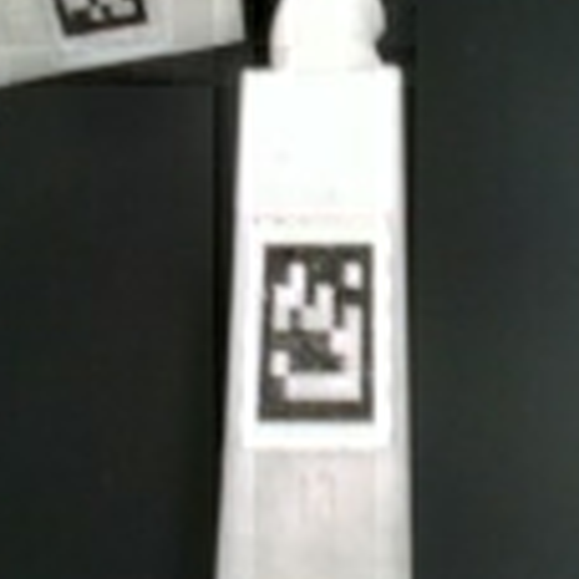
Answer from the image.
Which lies at a shorter distance from the camera: the point at (393, 205) or the point at (83, 302)?
=> the point at (393, 205)
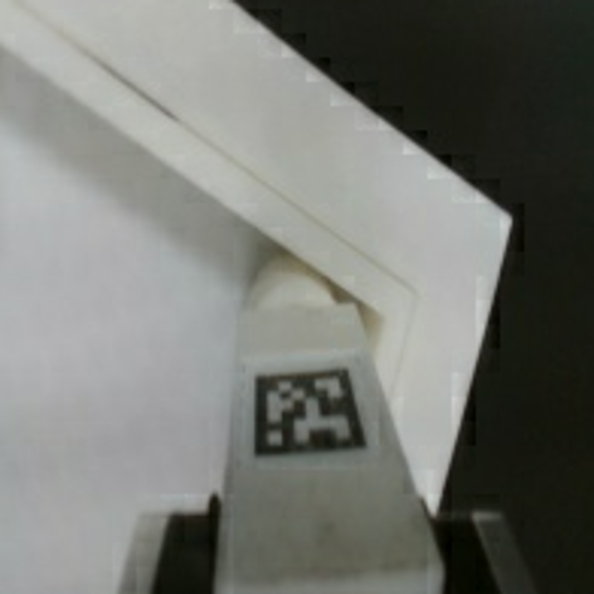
Which lies at a shorter distance from the camera: the point at (480, 498) or the point at (46, 146)?
=> the point at (46, 146)
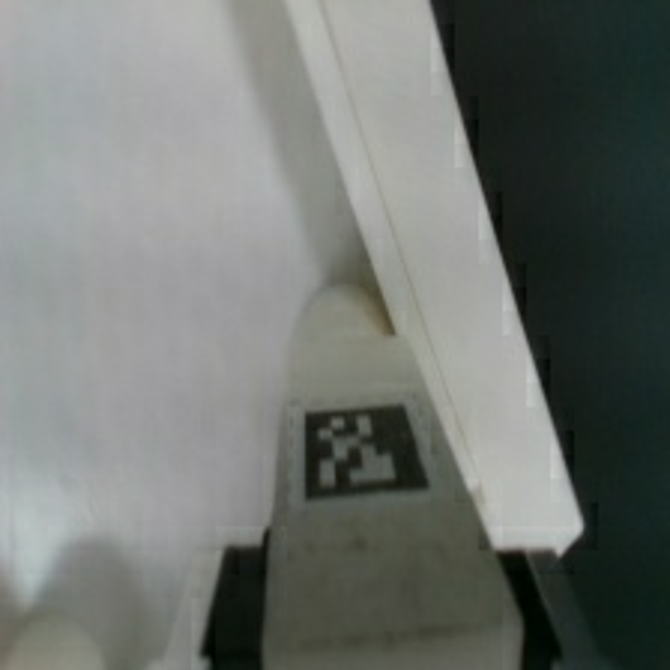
Which lies at a shorter distance from the camera: the point at (345, 151) or the point at (566, 279)?
=> the point at (345, 151)
